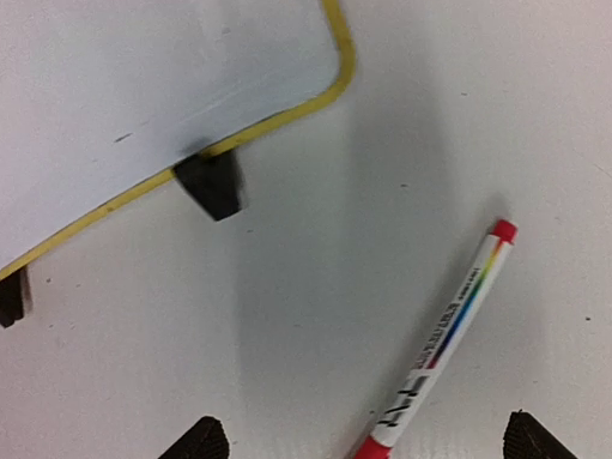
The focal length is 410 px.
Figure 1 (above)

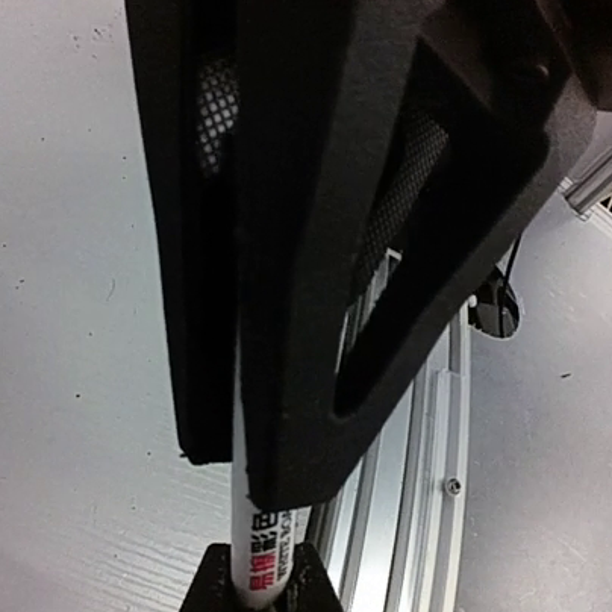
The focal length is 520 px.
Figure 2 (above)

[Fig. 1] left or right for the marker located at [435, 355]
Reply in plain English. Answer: In the photo, the marker located at [435, 355] is found to the right of the gripper.
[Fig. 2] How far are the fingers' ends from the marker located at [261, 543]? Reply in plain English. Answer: The distance separating the marker located at [261, 543] from the fingertips is 1.2 in.
